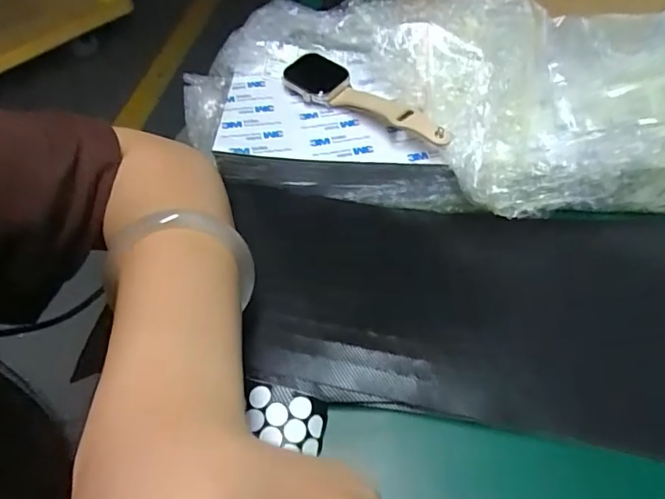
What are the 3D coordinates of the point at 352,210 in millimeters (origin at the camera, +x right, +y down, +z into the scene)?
(13, -25, 318)

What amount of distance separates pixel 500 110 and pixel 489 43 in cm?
5.1

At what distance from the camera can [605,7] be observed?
34.2cm

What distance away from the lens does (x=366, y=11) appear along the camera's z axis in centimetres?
33.8

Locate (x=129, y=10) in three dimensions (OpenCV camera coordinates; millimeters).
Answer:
(-698, -825, 1700)

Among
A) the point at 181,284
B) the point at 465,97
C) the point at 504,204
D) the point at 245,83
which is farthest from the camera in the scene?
the point at 245,83

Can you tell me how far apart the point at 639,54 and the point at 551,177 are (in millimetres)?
128

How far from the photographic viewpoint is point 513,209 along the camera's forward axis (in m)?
0.266

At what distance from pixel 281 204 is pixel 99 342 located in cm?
13.5

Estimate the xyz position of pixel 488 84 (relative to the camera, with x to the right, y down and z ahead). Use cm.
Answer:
(9.4, -9.9, 29.0)

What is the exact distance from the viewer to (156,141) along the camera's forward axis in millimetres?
278

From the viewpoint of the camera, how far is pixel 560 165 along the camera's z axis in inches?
11.06

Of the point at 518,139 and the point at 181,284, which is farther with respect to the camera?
the point at 518,139

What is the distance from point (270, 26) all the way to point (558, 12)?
0.210 meters

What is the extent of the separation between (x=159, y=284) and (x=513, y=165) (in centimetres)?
20.3

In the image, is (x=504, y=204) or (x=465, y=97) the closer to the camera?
(x=504, y=204)

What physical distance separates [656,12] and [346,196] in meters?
0.258

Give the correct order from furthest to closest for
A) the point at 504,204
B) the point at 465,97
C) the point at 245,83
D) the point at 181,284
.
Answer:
the point at 245,83, the point at 465,97, the point at 504,204, the point at 181,284

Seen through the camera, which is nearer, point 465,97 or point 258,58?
point 465,97

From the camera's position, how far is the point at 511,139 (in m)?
0.287

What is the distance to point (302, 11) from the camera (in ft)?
1.180

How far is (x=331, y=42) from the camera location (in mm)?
359

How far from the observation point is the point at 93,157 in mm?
239
